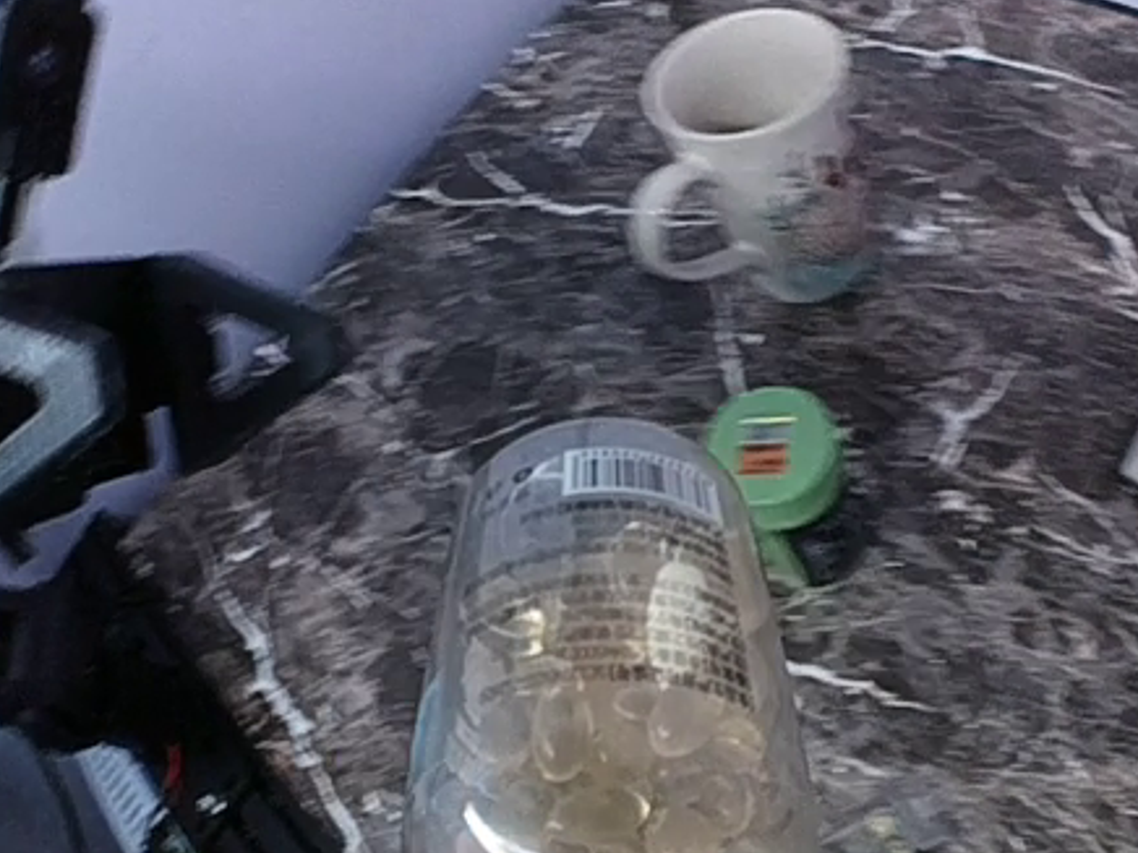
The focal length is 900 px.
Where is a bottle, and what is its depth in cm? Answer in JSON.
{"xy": [614, 817], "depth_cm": 8.4}
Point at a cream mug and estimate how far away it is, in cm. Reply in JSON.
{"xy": [747, 92], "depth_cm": 40.5}
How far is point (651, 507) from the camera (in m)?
0.120
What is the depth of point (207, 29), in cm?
53.0
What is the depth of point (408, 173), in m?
0.659
